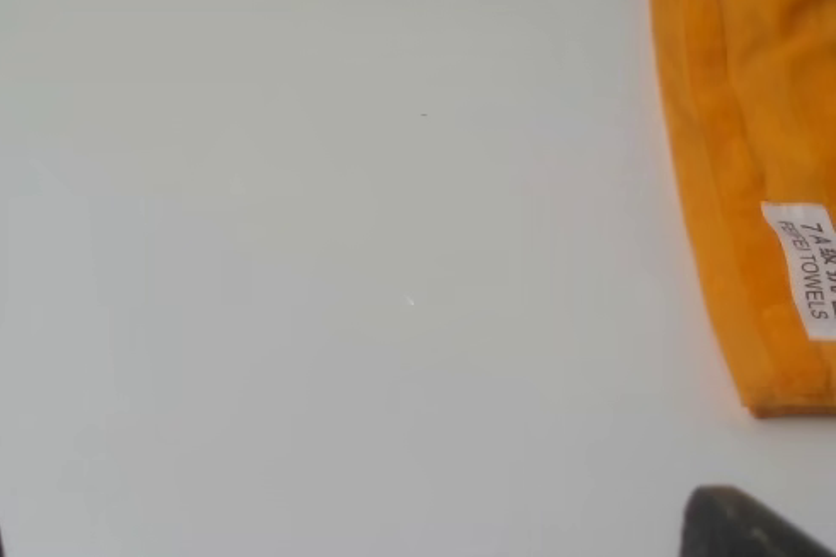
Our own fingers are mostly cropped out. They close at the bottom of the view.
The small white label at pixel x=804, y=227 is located 16.5 inches from the end effector's fingertips.
